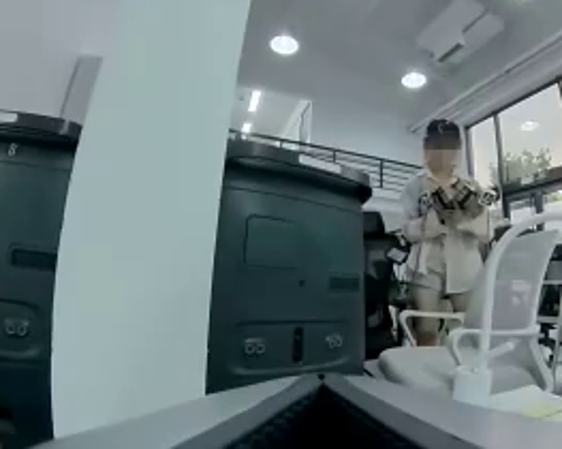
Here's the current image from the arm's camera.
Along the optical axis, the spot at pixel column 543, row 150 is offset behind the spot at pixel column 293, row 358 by 3.62 m.
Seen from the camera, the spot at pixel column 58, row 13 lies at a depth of 1.35 m.
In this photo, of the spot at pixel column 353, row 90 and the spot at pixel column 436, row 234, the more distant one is the spot at pixel column 353, row 90.
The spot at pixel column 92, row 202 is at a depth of 0.41 m.
